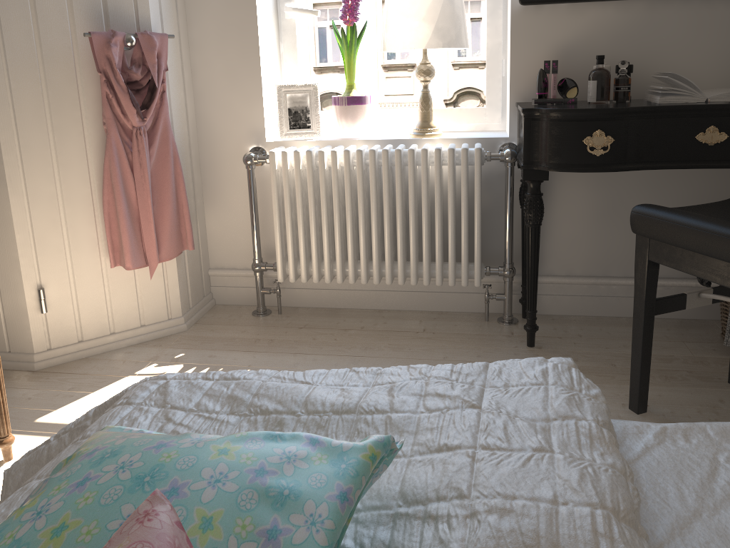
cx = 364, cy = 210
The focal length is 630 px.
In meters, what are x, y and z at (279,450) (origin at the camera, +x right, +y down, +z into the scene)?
(-0.08, 0.21, 0.56)

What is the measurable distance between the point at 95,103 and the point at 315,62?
0.92m

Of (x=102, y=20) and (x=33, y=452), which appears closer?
(x=33, y=452)

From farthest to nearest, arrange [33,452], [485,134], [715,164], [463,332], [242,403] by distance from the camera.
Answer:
[485,134]
[463,332]
[715,164]
[33,452]
[242,403]

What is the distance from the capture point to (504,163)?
2374 mm

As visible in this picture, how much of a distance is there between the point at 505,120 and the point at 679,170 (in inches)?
26.9

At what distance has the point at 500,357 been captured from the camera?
6.95ft

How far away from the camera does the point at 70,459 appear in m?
0.60

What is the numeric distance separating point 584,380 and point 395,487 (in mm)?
329

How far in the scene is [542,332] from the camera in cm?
230

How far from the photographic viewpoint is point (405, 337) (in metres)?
2.30

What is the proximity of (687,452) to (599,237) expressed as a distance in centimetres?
168

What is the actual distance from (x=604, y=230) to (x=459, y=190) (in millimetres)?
559

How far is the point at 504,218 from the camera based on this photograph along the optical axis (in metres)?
2.42

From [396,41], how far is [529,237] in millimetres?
851

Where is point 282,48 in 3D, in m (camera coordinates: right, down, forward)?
(-0.35, -0.69, 2.69)

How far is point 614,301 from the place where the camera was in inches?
94.6

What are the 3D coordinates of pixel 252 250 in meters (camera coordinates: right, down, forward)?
(-0.47, 0.17, 2.63)

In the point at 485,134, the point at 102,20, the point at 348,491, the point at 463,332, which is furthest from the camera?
the point at 485,134

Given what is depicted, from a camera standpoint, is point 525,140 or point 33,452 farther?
point 525,140

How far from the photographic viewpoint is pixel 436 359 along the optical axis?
2.12 metres

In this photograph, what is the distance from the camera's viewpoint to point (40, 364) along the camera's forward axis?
2147 mm

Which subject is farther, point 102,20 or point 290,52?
point 290,52
